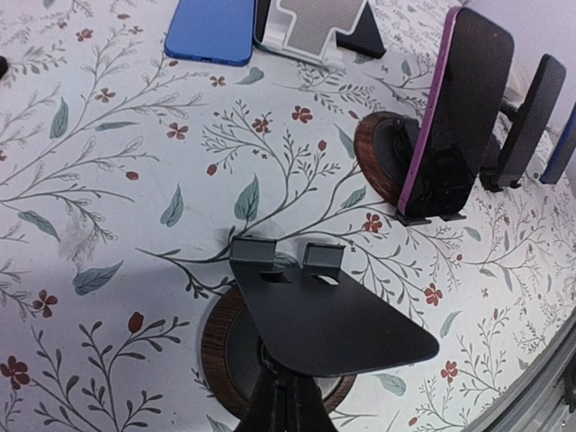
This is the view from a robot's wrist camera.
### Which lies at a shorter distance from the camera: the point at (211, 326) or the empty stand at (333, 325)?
the empty stand at (333, 325)

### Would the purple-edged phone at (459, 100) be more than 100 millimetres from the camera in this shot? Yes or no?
yes

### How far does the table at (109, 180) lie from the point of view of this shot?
~16.1 centimetres

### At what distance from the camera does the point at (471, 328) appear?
~20.9 centimetres

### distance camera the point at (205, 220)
~17.3 centimetres

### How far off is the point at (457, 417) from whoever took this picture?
~17.8 centimetres

